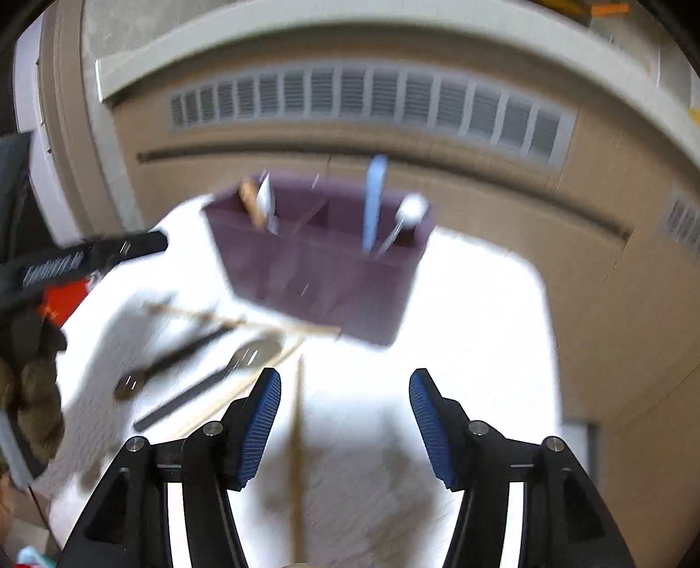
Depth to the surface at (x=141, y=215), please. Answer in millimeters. Estimated at 539 millimeters.
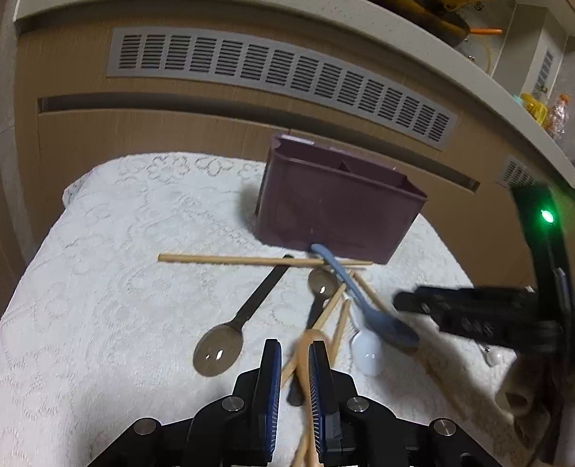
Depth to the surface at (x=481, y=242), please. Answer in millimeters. Estimated at 651 millimeters.
